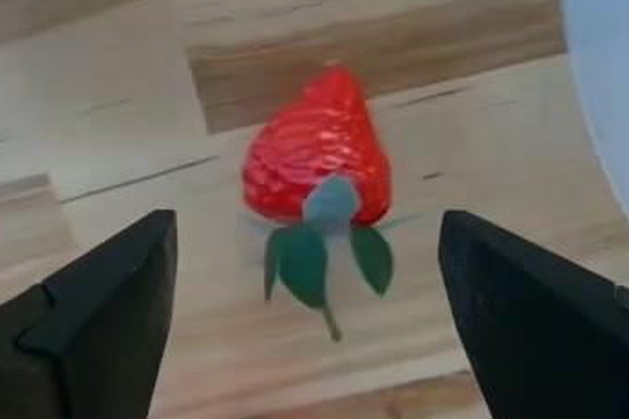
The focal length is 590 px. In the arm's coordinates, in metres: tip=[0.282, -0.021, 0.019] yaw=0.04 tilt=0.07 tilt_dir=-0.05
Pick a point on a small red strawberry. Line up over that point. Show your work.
Small red strawberry: at (317, 152)
Where the gripper would land: (309, 196)
Gap right in the image ≈ 0.002 m
Gap up in the image ≈ 0.010 m
Image right, in the arm's axes = (cos(yaw), sin(yaw)) = (cos(0.04), sin(0.04)) = (0.999, 0.040)
Image up, in the arm's axes = (-sin(yaw), cos(yaw)) = (-0.040, 0.999)
Move = gap right * image right + gap up * image up = 0.002 * (0.999, 0.040) + 0.010 * (-0.040, 0.999) = (0.002, 0.010) m
Goal = tip + move = (0.282, -0.021) + (0.002, 0.010) = (0.284, -0.011) m
Distance to move = sqrt(0.002^2 + 0.010^2) = 0.010 m
Lined up to begin with (within 0.02 m)? 0.010 < 0.02, so yes
